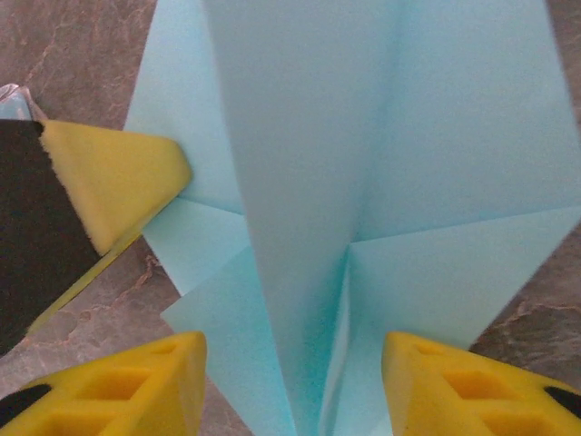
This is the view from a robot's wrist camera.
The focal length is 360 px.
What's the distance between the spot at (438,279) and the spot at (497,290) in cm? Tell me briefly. Approximately 1.4 centimetres.
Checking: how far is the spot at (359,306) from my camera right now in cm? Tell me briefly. Roughly 10.6 centimetres from the viewpoint.
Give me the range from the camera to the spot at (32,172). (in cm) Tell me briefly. Roughly 8.1 centimetres.
